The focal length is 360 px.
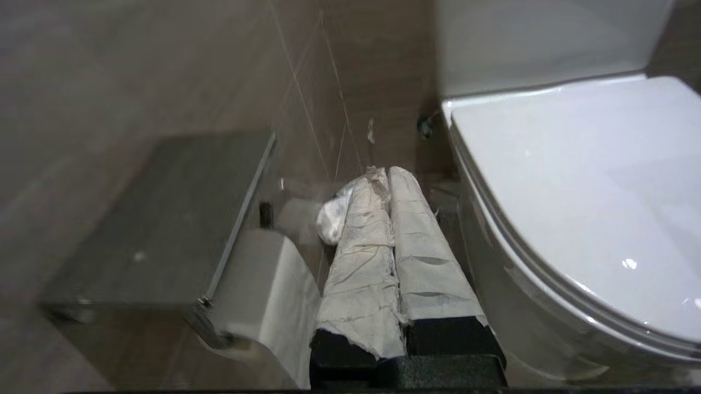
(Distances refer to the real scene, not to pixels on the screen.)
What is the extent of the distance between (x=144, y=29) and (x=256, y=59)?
219 mm

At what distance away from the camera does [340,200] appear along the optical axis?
792mm

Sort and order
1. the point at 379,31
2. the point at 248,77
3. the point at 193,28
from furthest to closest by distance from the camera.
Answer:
the point at 379,31, the point at 248,77, the point at 193,28

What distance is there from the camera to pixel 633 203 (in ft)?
1.568

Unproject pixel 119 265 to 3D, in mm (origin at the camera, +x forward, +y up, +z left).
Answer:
(218, -39, 145)

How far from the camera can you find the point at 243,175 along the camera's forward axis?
0.867ft

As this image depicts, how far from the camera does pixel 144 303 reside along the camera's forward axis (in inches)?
7.91

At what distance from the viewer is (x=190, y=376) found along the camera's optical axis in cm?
32.7

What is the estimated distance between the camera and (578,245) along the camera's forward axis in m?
0.452

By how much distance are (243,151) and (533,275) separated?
400 mm

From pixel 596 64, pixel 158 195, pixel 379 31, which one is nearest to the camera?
pixel 158 195

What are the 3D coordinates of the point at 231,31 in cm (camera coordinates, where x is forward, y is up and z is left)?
(42.5, 20.7, 14.6)

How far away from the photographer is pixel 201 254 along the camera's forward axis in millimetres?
217

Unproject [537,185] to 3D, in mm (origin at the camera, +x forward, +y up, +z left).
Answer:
(536, 26, -277)

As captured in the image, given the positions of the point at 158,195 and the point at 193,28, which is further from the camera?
the point at 193,28

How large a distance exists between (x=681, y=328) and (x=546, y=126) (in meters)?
0.374

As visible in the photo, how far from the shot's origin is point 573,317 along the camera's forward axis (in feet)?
1.424

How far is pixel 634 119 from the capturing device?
0.590 metres

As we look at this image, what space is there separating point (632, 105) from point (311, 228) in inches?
24.26

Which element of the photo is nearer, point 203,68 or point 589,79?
point 203,68

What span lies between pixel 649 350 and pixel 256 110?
54.7cm

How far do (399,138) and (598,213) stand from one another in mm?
760

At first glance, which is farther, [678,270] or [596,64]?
[596,64]
